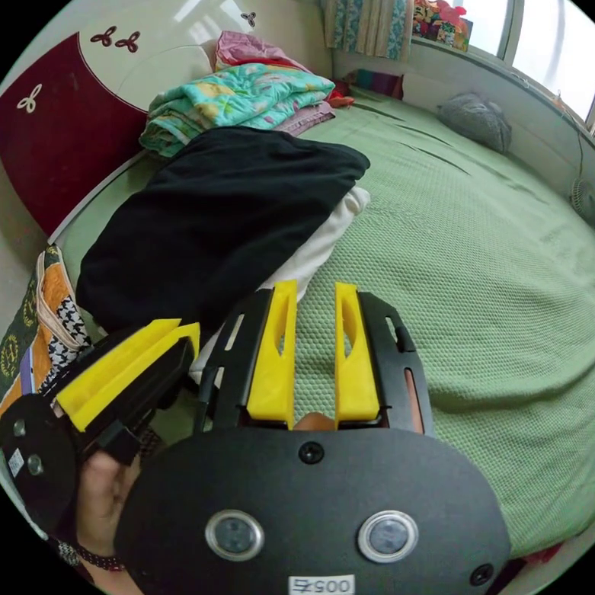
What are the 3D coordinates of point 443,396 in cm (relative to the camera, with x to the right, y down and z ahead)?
(16.5, 11.6, 19.2)

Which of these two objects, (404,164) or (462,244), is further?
(404,164)

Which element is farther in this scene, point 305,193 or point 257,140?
point 257,140

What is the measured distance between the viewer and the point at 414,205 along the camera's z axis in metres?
0.34

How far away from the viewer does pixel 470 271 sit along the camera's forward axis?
264mm

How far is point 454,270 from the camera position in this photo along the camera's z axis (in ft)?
0.88

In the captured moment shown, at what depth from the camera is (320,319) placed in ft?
0.81

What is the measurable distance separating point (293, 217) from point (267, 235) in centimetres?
3.3

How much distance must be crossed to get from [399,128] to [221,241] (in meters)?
0.80

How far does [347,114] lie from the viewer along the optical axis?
614 mm

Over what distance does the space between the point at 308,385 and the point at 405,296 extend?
6.55 inches

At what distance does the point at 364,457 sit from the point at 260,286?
0.549 ft

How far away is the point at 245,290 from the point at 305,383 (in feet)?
0.39

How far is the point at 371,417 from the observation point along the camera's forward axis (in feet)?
0.19

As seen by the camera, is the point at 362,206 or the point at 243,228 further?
the point at 362,206

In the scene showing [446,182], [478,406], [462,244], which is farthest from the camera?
[446,182]

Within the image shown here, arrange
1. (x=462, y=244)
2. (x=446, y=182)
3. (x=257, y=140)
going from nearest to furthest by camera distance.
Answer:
(x=257, y=140) → (x=462, y=244) → (x=446, y=182)

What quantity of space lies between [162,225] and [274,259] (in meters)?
0.12

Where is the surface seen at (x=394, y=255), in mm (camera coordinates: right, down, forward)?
(138, -60, 279)

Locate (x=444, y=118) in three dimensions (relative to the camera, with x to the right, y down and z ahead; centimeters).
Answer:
(67.8, -85.9, 63.0)

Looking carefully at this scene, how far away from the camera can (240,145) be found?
0.751 feet

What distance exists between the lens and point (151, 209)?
18.9cm

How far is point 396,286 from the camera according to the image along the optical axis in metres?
0.26
